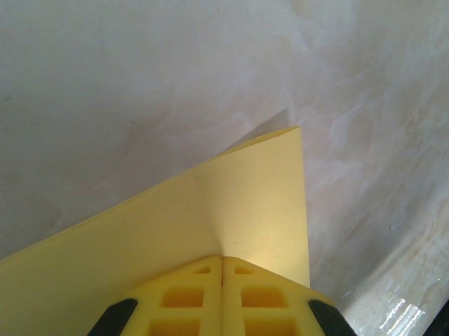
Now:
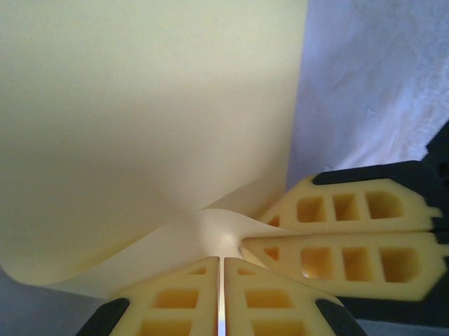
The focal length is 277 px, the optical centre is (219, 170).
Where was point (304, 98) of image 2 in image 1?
[316, 263]
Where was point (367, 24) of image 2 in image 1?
[384, 170]
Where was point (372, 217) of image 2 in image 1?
out of view
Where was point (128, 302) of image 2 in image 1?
on the gripper
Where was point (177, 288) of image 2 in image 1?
moved
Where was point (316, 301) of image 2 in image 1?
on the gripper
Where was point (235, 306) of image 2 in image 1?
on the gripper
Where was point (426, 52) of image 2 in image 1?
out of view
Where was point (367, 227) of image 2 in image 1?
out of view
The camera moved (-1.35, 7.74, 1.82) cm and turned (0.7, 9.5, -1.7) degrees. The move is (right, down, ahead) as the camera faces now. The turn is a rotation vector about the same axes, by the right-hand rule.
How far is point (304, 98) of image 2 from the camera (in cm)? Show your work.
Match in image 1: (316, 263)
Lens distortion: small
Without the rotation = (316, 263) rotated by (-0.7, -9.5, 1.7) degrees = (264, 265)
Parallax in y = 265 - 98 = 167 px
Pixels from centre = 265 - 170 = 95 px
Depth = (focal length * move down - pixels from centre * move ahead) / parallax = (277 * 7.74 - 95 * 1.82) / 167 = (2143.98 - 172.9) / 167 = 1971.08 / 167 = 11.8 cm
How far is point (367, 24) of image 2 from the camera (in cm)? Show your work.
Match in image 1: (384, 170)
Lens distortion: small
Without the rotation = (384, 170) rotated by (-0.7, -9.5, 1.7) degrees = (327, 177)
Parallax in y = 177 - 24 = 153 px
Pixels from centre = 177 - 170 = 7 px
Depth = (focal length * move down - pixels from centre * move ahead) / parallax = (277 * 7.74 - 7 * 1.82) / 153 = (2143.98 - 12.74) / 153 = 2131.24 / 153 = 13.9 cm
